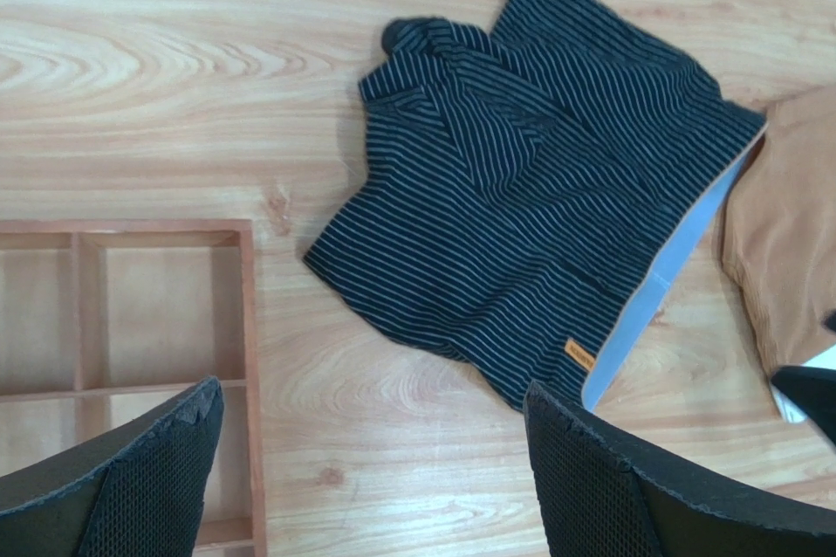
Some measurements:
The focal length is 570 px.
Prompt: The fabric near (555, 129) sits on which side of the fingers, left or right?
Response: right

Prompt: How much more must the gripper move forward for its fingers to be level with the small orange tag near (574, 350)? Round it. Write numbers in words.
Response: fifteen centimetres

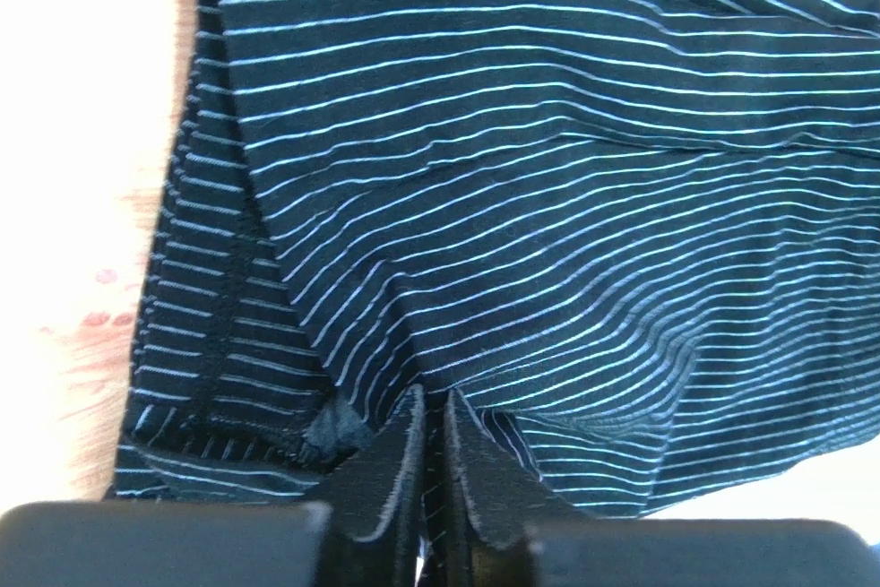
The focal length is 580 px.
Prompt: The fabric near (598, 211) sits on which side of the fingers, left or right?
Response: right

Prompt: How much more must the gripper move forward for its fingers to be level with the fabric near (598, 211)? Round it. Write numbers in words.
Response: five centimetres

